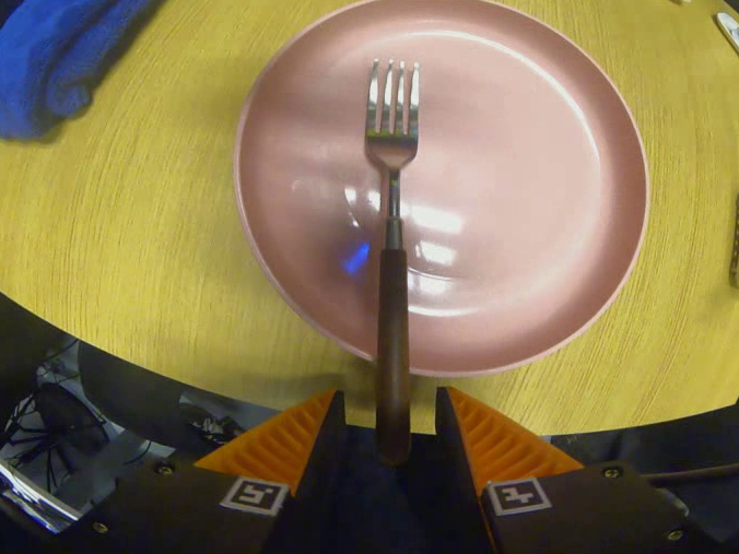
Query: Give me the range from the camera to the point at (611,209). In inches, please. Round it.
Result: 6 inches
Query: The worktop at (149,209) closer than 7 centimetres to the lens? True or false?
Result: False
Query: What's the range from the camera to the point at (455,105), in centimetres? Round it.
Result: 15 centimetres
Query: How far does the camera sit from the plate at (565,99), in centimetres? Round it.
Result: 15 centimetres
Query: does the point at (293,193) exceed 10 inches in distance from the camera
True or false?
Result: False
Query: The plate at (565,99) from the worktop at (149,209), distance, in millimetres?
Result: 236 millimetres
